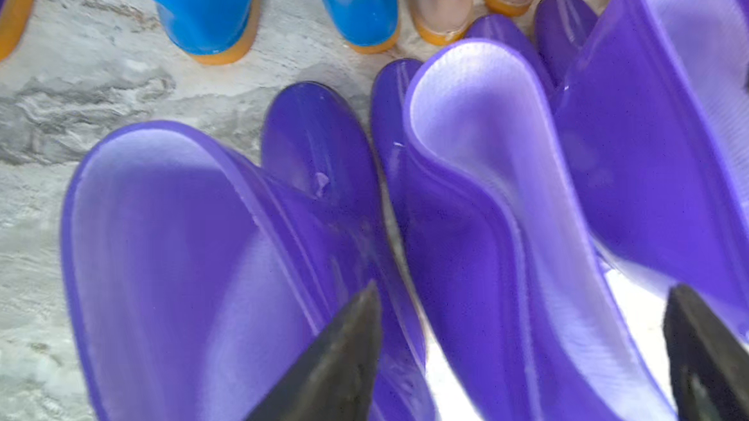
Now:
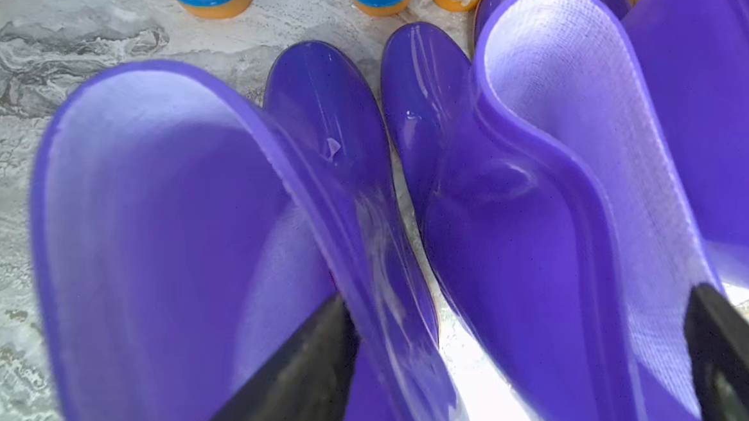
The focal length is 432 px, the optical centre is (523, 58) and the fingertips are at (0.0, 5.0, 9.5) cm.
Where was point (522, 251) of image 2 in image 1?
[464, 275]
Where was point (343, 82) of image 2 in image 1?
[334, 119]
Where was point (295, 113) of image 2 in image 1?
[289, 149]
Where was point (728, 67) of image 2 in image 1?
[652, 98]
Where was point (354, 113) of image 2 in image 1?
[343, 148]
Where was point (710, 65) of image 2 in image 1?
[639, 97]
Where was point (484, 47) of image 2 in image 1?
[411, 99]
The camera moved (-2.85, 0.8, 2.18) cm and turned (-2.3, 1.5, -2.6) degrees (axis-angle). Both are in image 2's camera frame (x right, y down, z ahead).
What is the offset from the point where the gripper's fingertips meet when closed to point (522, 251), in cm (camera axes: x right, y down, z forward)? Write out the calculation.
In image 1: (464, 275)
Lens distortion: small
Corrected for the turn = (464, 275) rotated by (2.3, -1.5, 2.6) degrees = (444, 251)
Parallax in x = 444 - 522 = -78 px
Pixels from centre = 444 - 523 = -79 px
Depth = (focal length * move right - pixels from centre * move ahead) / parallax = (432 * (-2.85) - (-79) * 2.18) / (-78) = (-1231.2 - (-172.22)) / (-78) = -1058.98 / (-78) = 13.6 cm
Right of the camera ≈ 0.0 cm
Down from the camera ≈ 5.7 cm
From the fingertips = (right, down, depth) - fingertips = (0.0, 5.7, 13.6) - (0.0, 5.0, 9.5) = (0.0, 0.7, 4.1) cm
Between the fingers? no
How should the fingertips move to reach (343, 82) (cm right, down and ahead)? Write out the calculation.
In image 1: (334, 119)
Lens distortion: small
Corrected for the turn = (334, 119) rotated by (2.3, -1.5, 2.6) degrees = (319, 93)
Parallax in x = 319 - 343 = -24 px
Pixels from centre = 319 - 523 = -204 px
Depth = (focal length * move right - pixels from centre * move ahead) / parallax = (432 * (-2.85) - (-204) * 2.18) / (-24) = (-1231.2 - (-444.72)) / (-24) = -786.48 / (-24) = 32.8 cm
Right of the camera = (x - centre x) * depth / focal length = (343 - 523) * 32.8 / 432 = -13.7 cm
Down from the camera = (y - centre y) * depth / focal length = (82 - 58) * 32.8 / 432 = 1.8 cm
From the fingertips = (right, down, depth) - fingertips = (-13.7, 1.8, 32.8) - (0.0, 5.0, 9.5) = (-13.7, -3.2, 23.3) cm
Between the fingers? no
